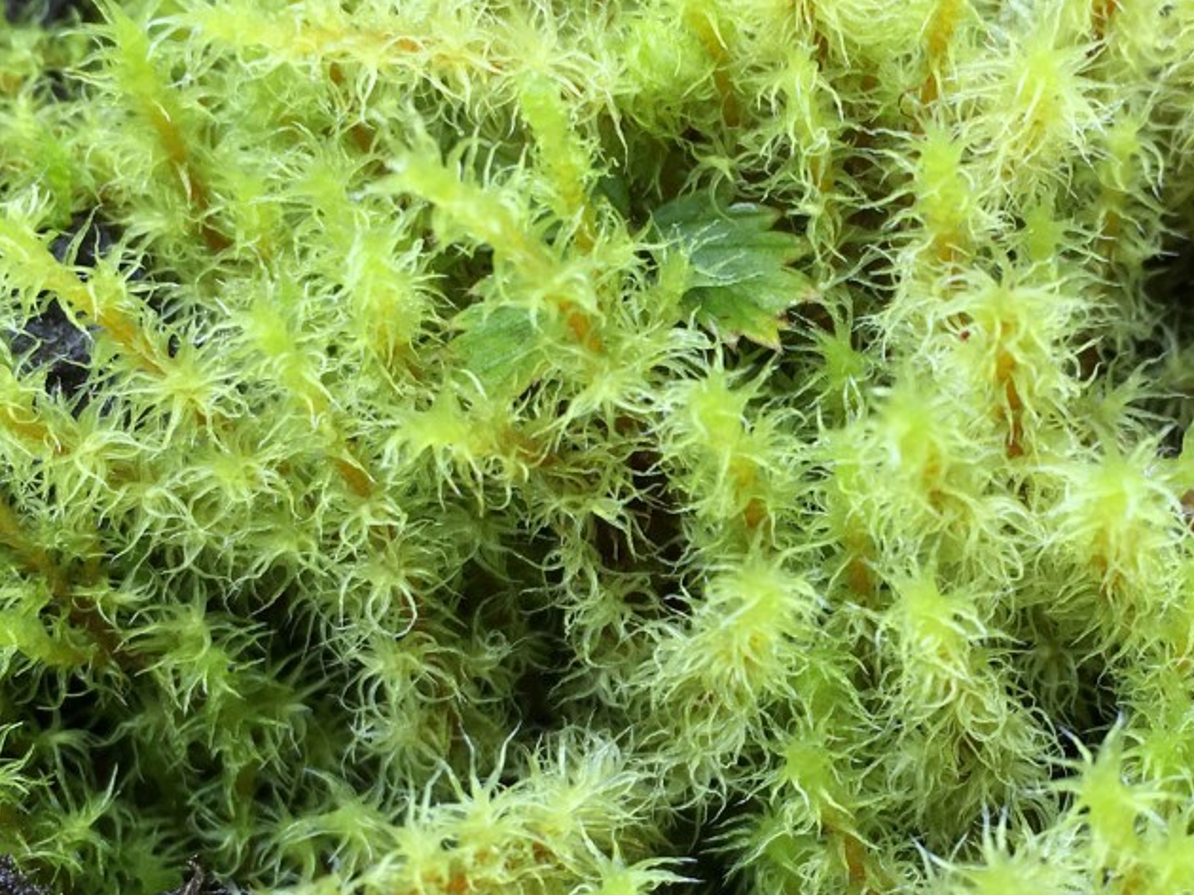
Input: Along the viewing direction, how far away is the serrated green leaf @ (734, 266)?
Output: 154mm
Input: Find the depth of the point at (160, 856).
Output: 159mm
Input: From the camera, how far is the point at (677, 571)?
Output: 156mm
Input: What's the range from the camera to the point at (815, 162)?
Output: 156mm
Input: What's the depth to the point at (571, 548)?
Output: 154mm
